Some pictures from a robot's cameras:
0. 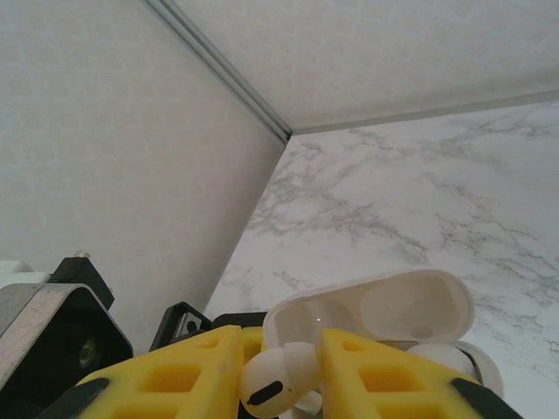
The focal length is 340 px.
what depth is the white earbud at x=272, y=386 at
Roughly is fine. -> 8 centimetres
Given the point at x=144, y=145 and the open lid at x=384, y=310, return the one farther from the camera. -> the point at x=144, y=145
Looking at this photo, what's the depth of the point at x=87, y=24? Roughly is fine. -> 57 centimetres
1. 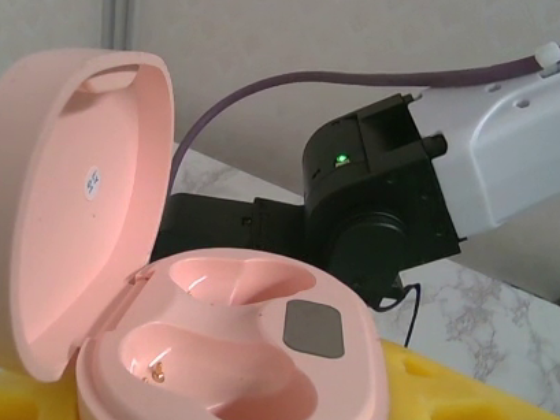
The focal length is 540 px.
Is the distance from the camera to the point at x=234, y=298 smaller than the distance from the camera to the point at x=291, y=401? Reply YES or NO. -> NO
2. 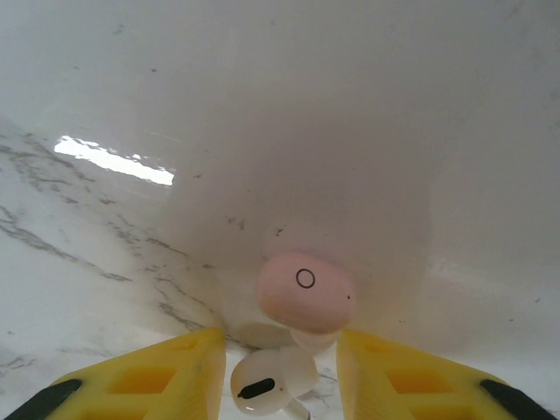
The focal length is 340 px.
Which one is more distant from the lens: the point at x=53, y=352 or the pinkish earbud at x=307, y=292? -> the point at x=53, y=352
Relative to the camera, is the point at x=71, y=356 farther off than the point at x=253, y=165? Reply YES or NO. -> YES
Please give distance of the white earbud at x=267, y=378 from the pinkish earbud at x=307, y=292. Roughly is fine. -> 3 centimetres
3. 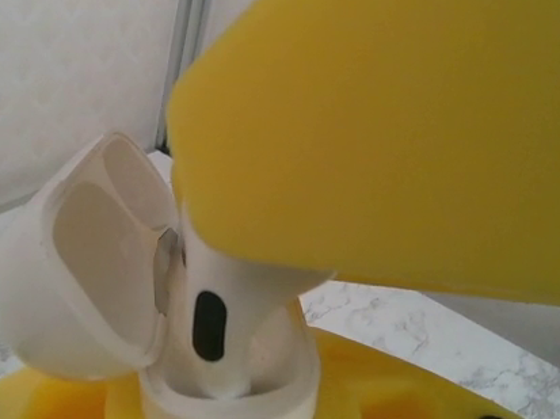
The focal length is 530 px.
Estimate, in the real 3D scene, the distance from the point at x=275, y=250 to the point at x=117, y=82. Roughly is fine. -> 73 centimetres
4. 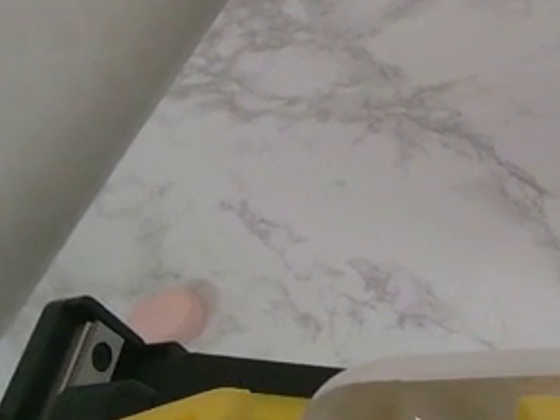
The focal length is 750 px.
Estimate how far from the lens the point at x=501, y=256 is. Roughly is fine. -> 49 centimetres
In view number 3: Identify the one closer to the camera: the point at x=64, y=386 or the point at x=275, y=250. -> the point at x=275, y=250
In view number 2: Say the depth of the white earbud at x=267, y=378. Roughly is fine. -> 9 centimetres
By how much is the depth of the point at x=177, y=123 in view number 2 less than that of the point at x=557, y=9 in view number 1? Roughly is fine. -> 54 centimetres
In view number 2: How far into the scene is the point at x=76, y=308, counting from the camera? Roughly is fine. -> 9 centimetres
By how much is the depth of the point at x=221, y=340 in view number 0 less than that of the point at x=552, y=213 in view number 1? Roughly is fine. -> 63 centimetres
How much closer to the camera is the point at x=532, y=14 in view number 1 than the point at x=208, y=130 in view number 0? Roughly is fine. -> 13 centimetres
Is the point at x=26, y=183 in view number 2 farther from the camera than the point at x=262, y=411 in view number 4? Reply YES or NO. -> NO
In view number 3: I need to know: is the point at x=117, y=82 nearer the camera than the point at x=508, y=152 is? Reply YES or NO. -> NO
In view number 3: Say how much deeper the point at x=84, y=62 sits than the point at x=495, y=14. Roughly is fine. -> 61 centimetres
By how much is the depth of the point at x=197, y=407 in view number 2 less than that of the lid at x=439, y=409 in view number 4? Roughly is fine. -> 4 centimetres
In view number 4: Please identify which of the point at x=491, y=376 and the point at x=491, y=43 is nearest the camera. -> the point at x=491, y=376
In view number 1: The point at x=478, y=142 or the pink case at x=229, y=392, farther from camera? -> the point at x=478, y=142
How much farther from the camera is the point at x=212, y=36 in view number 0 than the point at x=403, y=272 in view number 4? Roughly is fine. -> 14 centimetres
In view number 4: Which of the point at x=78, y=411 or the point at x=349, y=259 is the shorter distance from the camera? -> the point at x=78, y=411
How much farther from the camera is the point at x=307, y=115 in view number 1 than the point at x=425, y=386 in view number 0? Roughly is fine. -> 71 centimetres
